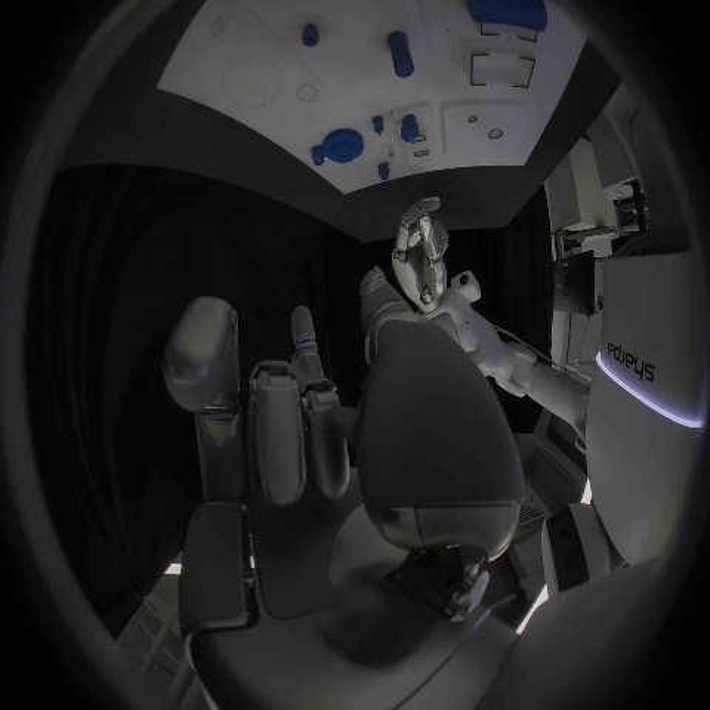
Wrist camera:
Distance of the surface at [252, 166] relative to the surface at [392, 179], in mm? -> Somewhere around 284 millimetres.
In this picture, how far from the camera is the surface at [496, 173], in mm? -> I'd estimate 280 millimetres.
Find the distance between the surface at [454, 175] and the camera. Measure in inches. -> About 12.7 inches.
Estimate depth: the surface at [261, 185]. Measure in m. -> I'd estimate 0.325 metres.
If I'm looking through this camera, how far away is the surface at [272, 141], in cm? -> The camera is 21.5 centimetres from the surface at [272, 141].
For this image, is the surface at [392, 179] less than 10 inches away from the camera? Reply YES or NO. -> NO
